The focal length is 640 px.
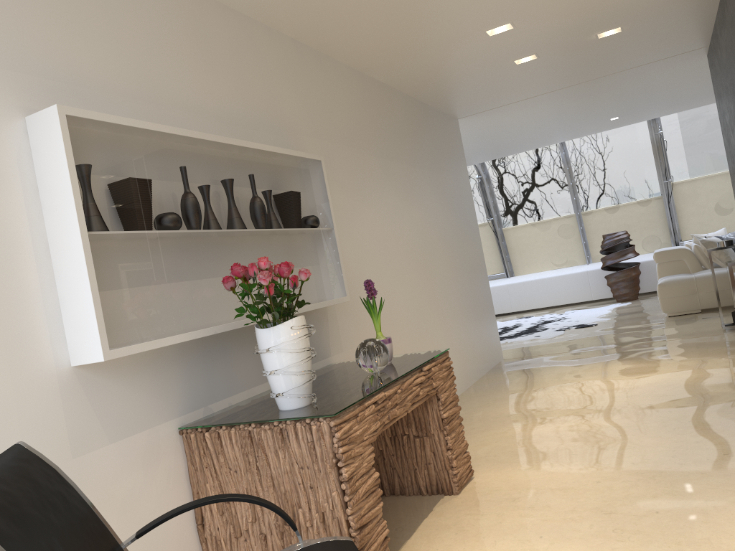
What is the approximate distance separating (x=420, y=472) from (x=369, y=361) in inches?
30.7

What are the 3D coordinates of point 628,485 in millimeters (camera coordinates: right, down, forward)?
(1275, 1026, 3112)

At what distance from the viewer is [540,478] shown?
3.43 metres

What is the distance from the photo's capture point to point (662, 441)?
3.65 m

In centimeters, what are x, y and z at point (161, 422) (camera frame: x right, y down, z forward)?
(-86, 61, 264)

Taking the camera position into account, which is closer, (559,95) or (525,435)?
(525,435)

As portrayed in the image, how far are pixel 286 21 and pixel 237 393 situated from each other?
7.65 feet

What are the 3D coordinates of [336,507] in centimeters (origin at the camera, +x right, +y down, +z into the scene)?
(-12, 88, 240)

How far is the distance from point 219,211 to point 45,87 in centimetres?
86

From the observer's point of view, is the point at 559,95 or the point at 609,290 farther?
the point at 609,290

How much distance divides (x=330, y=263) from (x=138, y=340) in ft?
5.24

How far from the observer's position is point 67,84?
251 centimetres

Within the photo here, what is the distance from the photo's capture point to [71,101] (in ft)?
8.25

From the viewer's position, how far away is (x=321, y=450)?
2417mm

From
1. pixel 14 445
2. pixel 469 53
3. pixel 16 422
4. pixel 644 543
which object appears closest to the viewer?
pixel 14 445

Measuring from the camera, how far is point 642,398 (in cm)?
464

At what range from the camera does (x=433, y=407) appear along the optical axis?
3.43 metres

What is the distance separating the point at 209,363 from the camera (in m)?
2.97

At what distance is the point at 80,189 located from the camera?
227cm

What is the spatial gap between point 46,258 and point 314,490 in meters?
1.31

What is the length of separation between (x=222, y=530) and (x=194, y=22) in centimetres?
249

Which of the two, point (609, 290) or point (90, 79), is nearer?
point (90, 79)

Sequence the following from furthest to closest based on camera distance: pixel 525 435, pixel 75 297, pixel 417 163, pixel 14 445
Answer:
pixel 417 163 → pixel 525 435 → pixel 75 297 → pixel 14 445
